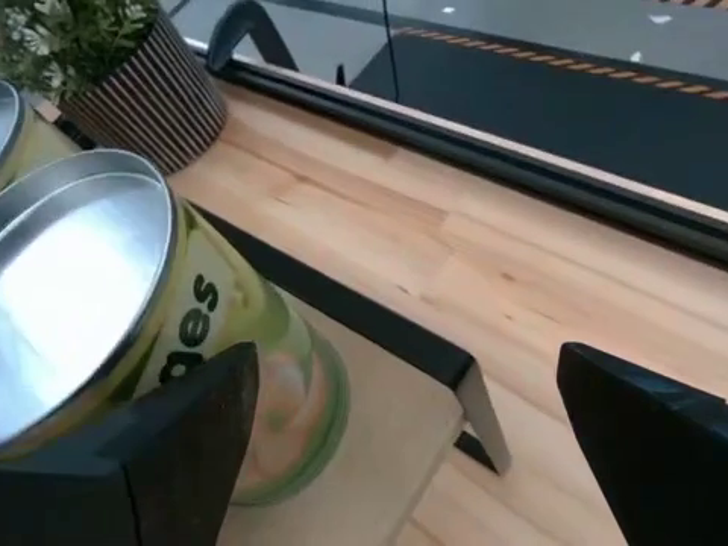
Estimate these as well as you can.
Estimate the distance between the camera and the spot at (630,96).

approximately 129.9 cm

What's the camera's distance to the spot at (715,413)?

approximately 7.1 cm

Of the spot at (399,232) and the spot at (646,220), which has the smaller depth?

the spot at (646,220)

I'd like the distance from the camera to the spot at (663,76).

approximately 129.2 cm

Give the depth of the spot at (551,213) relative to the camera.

approximately 34.4 cm

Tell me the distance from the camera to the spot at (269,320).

approximately 11.9 cm

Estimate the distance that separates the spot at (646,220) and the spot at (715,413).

approximately 26.9 cm

